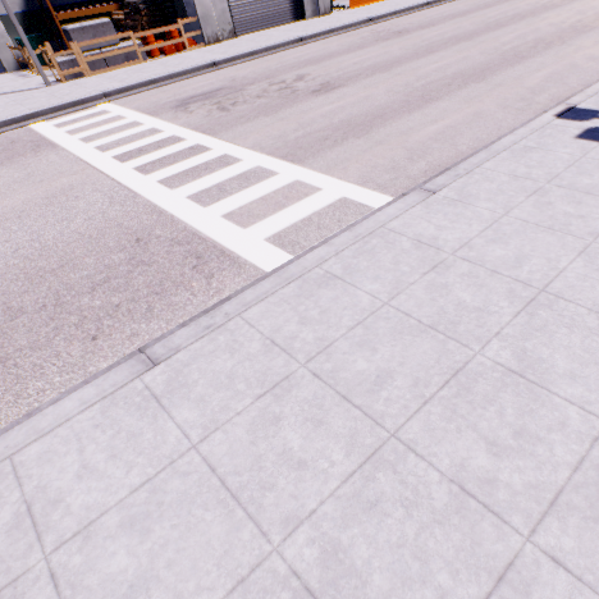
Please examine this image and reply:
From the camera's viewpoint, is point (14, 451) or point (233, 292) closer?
point (14, 451)

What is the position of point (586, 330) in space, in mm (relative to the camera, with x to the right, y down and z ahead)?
(2961, 323, 3912)

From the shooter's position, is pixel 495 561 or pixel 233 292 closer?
pixel 495 561

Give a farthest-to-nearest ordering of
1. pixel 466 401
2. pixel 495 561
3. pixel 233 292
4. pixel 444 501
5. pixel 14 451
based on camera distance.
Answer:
pixel 233 292 → pixel 14 451 → pixel 466 401 → pixel 444 501 → pixel 495 561

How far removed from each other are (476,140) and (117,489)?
9.16 metres

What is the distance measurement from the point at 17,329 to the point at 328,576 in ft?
18.5

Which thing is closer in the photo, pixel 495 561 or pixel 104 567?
pixel 495 561

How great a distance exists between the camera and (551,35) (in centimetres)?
1558

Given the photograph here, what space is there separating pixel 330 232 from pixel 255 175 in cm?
319

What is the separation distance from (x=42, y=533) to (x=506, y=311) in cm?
480

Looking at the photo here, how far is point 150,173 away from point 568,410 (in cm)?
997

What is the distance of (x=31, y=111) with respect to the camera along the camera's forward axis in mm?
16385

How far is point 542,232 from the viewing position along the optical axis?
212 inches

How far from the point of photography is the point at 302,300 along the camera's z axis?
515cm

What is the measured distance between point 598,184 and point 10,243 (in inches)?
409

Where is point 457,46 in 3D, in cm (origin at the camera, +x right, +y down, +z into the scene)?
(623, -976, 1630)

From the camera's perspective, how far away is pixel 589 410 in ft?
10.6

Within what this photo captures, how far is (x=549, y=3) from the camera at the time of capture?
21.1 m

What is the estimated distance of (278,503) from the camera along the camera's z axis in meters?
3.16

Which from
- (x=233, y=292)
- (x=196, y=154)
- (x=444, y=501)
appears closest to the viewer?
(x=444, y=501)

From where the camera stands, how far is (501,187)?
6.54 m

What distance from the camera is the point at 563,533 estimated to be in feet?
8.39

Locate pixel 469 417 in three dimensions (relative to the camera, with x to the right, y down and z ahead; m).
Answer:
(1.51, 1.05, 3.41)
